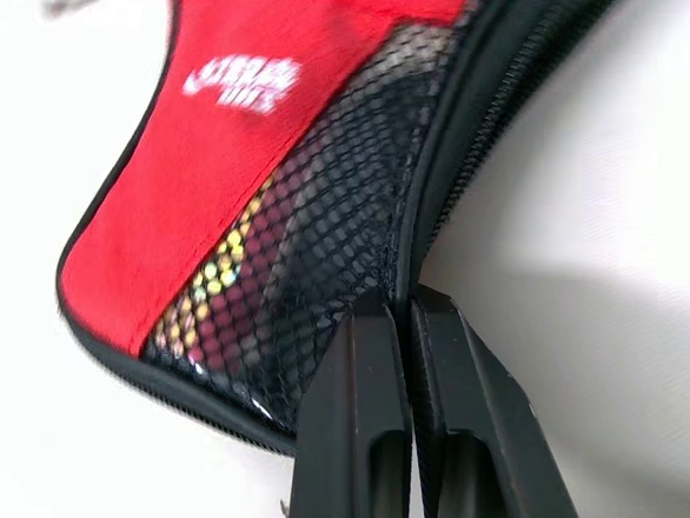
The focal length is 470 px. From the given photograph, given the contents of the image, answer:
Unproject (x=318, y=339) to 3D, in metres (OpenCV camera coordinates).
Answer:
(-0.006, 0.018, 0.101)

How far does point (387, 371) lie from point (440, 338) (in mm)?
11

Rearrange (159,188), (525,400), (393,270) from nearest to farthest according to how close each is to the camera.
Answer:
1. (525,400)
2. (393,270)
3. (159,188)

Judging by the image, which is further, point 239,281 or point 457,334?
point 239,281

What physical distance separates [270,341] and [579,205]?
3.10 inches

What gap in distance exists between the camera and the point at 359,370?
68 mm

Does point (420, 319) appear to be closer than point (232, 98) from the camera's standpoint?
Yes

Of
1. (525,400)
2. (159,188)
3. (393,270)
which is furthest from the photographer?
(159,188)

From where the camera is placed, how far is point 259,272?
11.1 centimetres

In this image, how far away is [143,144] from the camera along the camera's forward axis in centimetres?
14.3

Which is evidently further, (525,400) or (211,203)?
(211,203)

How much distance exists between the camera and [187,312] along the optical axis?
114mm

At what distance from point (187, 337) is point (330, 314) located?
1.43 inches

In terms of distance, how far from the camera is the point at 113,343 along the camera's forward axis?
0.122 metres

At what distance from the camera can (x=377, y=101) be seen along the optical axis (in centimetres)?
11.0

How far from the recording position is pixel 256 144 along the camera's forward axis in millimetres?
120

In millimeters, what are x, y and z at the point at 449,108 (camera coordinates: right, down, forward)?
(20, -29, 91)

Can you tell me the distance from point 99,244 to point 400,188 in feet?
0.305

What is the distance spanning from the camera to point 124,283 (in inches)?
5.00

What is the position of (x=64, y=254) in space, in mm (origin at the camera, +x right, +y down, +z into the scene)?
(-88, -1, 145)

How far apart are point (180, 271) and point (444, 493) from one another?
3.30 inches

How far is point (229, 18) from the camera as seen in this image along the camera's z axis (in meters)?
0.139
